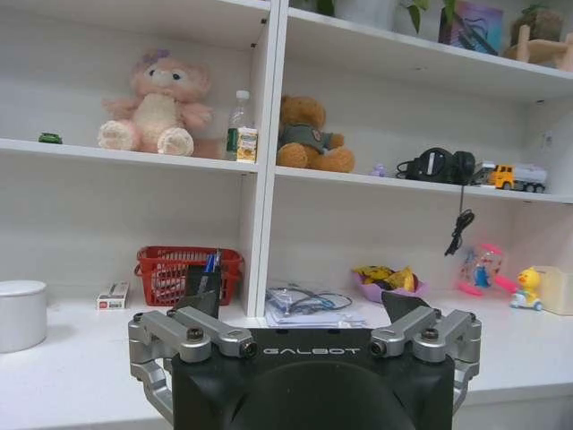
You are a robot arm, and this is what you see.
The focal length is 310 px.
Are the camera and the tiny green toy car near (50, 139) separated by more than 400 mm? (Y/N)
Y

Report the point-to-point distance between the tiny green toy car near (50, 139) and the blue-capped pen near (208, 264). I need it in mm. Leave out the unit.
383

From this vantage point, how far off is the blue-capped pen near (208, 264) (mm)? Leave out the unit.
664

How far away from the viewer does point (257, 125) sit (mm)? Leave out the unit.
702

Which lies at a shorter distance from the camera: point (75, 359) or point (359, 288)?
point (75, 359)

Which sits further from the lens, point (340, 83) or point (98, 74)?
point (340, 83)

